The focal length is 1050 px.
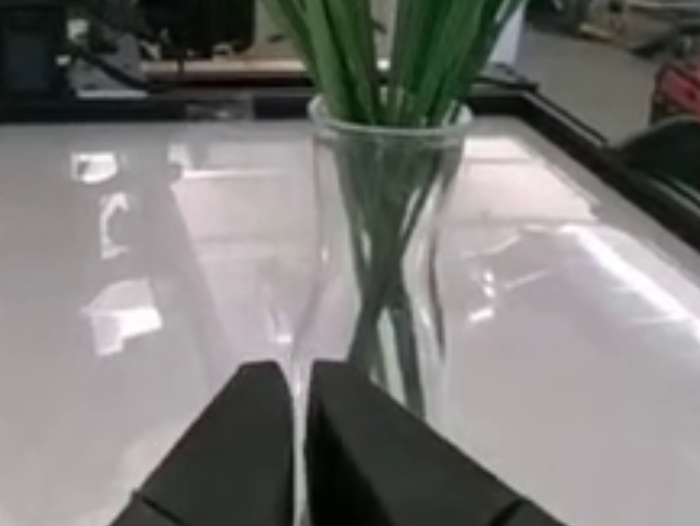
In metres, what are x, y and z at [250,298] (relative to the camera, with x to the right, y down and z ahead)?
(-0.047, 0.016, 0.480)

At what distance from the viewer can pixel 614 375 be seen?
0.452 metres

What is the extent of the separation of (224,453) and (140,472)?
289mm

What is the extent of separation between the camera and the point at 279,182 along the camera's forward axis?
0.612 meters

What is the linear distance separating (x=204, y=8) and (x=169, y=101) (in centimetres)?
13.5

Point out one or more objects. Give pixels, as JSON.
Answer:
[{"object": "clear glass vase", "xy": [379, 263]}]

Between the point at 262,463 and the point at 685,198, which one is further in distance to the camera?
the point at 685,198

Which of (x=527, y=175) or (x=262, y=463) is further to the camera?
(x=527, y=175)

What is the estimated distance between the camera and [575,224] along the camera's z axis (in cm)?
60.1

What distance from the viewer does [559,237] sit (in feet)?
1.901

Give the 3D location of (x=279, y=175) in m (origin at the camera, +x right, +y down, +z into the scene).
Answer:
(-0.044, -0.052, 0.622)

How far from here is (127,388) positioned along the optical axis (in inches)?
15.89

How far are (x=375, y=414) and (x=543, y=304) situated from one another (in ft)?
1.382

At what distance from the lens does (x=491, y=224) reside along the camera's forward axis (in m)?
0.589

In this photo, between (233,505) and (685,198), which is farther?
(685,198)

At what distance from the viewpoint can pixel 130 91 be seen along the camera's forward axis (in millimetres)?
727

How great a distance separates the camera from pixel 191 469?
3.08 inches

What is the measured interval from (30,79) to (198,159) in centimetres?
15.0
